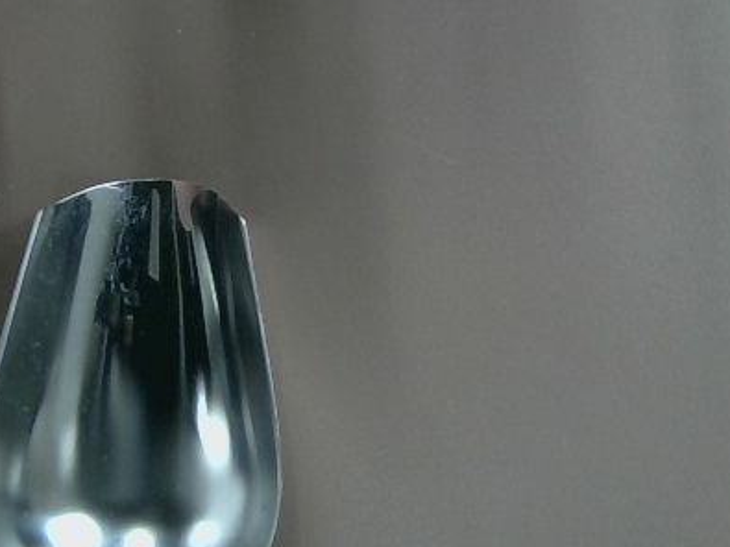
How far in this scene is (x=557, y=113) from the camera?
0.985 ft

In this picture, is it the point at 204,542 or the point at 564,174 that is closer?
the point at 204,542

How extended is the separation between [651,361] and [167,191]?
179 millimetres

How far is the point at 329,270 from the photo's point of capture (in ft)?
1.002

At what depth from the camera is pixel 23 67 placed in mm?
295

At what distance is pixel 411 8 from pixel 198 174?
9.5 centimetres

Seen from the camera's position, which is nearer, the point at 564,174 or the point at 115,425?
the point at 115,425

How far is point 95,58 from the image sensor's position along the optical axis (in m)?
0.295

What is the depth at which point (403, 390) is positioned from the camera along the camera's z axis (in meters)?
0.307

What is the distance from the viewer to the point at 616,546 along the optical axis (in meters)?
0.313

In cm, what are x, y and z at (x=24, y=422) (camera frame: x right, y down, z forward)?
(-10.8, 4.7, 27.0)

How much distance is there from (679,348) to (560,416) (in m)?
0.048

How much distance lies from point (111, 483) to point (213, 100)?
13.2 centimetres

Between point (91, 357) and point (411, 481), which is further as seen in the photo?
point (411, 481)

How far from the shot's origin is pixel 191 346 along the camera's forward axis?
0.917 feet

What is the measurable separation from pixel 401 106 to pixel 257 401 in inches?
4.45

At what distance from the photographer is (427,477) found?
1.017 ft

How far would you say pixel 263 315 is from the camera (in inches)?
12.05

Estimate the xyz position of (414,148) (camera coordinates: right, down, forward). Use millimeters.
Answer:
(18, -44, 300)

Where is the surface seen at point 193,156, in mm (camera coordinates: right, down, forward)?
(-61, -42, 299)

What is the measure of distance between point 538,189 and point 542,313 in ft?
0.143
